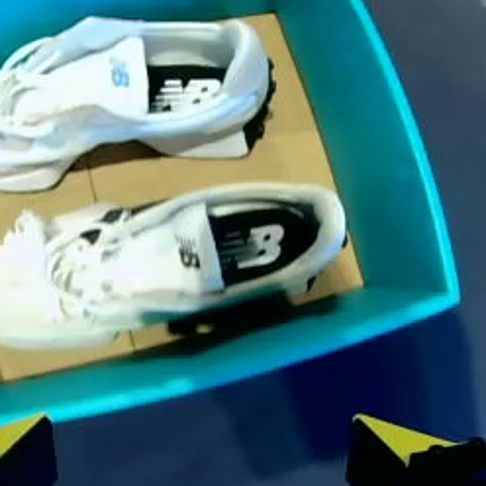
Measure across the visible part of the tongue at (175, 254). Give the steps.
Real span ≈ 6.6 cm
Edge pixels: (109, 268), (215, 246)
Span in the image = sqrt((215 - 109)^2 + (268 - 246)^2) = 108 px
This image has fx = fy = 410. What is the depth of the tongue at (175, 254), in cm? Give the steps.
Distance = focal length * real span / span in the image = 410 * 6.6 / 108 = 25.1 cm
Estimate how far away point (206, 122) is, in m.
0.276
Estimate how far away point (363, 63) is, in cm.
23.8
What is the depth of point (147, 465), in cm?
35.1
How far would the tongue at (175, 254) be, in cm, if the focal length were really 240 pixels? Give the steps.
Distance = focal length * real span / span in the image = 240 * 6.6 / 108 = 14.7 cm
